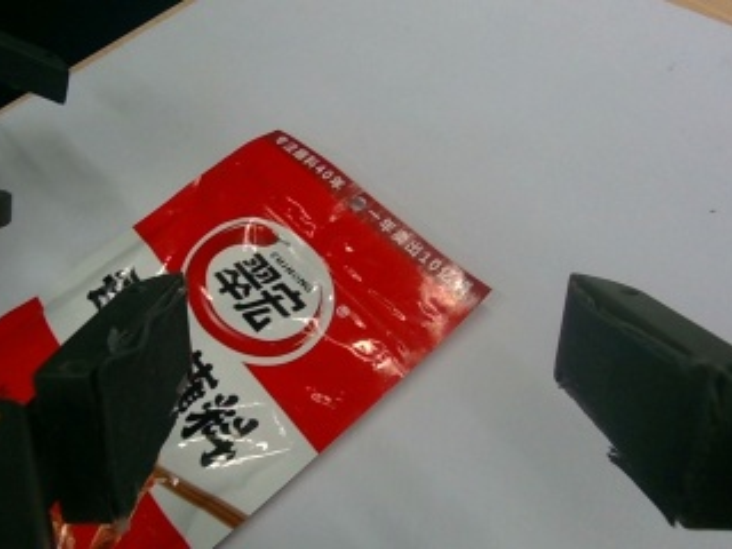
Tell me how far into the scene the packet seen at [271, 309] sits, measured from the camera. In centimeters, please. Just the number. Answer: 22.5
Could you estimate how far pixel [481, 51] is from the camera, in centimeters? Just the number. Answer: 31.6
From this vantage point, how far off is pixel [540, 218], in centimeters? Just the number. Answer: 25.4
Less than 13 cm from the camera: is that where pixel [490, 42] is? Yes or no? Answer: No
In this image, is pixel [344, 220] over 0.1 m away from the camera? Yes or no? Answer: Yes
